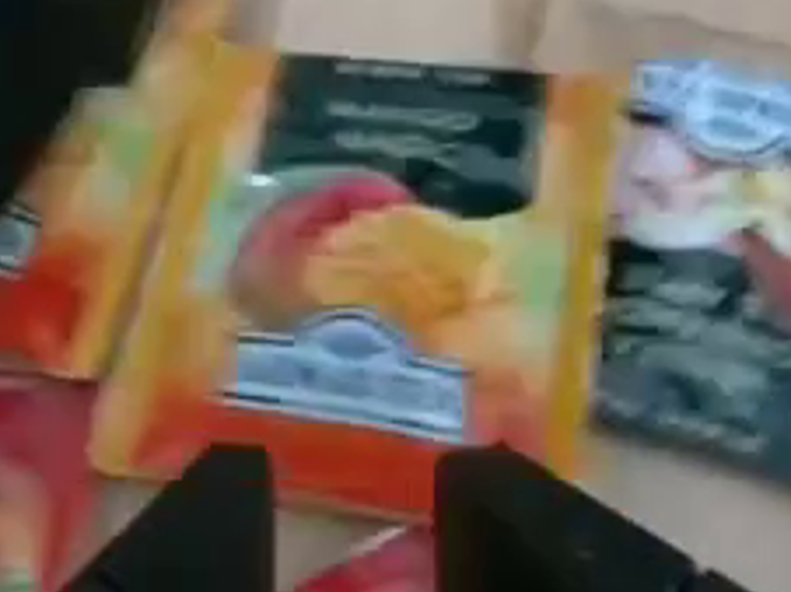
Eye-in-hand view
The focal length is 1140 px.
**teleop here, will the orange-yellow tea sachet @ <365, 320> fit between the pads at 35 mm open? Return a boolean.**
False

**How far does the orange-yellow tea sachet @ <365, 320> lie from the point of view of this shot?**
162 mm

